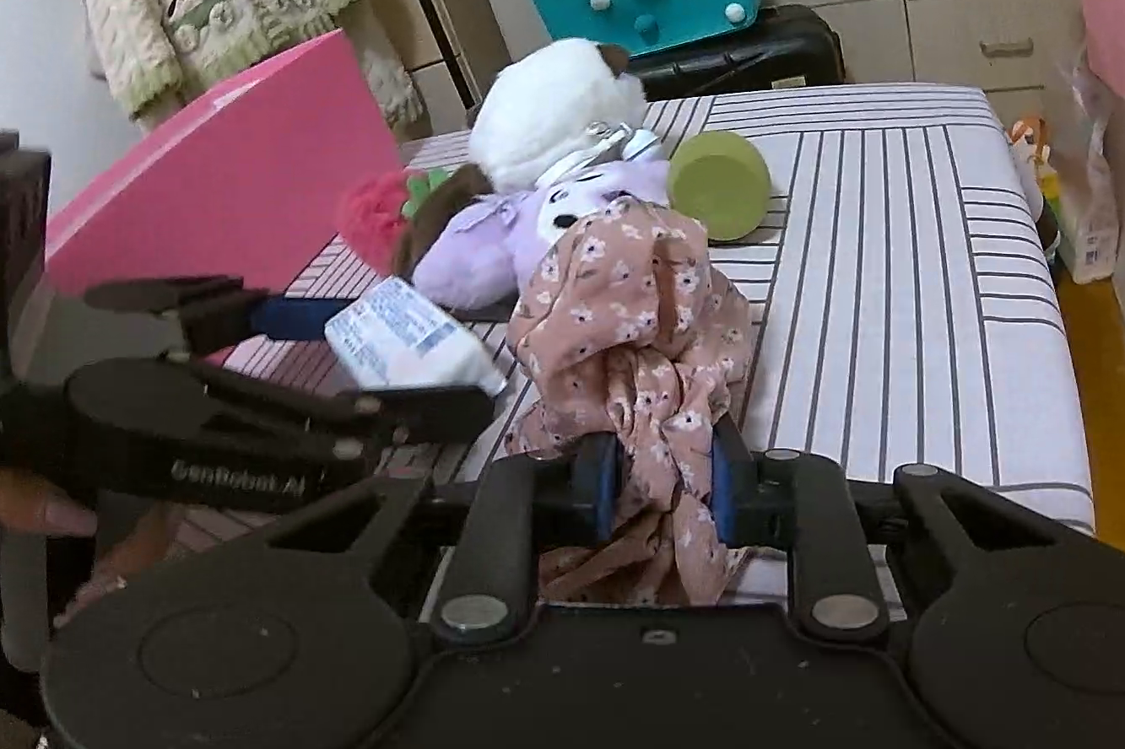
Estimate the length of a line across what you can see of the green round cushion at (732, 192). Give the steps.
True size ~ 4.1 cm
Opposite edges: (679, 145), (763, 220)
Size in the image = sqrt((763 - 679)**2 + (220 - 145)**2) = 113 px
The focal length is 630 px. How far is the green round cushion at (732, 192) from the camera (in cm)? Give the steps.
Distance from the camera = focal length * true size / size in the image = 630 * 4.1 / 113 = 22.9 cm
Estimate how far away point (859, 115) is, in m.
0.296
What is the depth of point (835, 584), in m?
0.060
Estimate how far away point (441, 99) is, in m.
1.278
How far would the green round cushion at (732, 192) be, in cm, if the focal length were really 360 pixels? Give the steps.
Distance from the camera = focal length * true size / size in the image = 360 * 4.1 / 113 = 13.1 cm
